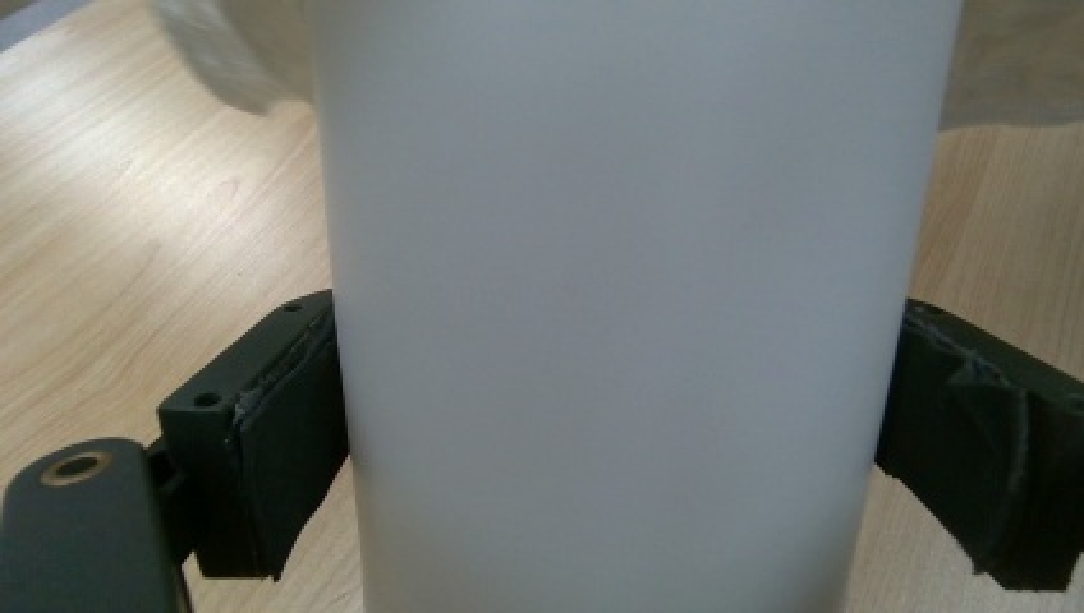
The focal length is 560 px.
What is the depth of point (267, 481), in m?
0.07
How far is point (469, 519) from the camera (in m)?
0.07
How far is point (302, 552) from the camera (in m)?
0.16
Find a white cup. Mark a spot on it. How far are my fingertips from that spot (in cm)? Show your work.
Where the fingertips would meet: pixel (591, 316), depth ≈ 11.2 cm
White cup: pixel (627, 172), depth ≈ 5.3 cm
Forward = object depth − fingertip depth = 5.3 − 11.2 = -5.9 cm
Right of the fingertips ≈ -0.2 cm
Down from the fingertips ≈ -1.5 cm
Straight-line distance = √(forward² + right² + down²) = √((-5.9)² + (-0.2)² + (-1.5)²) = 6.1 cm
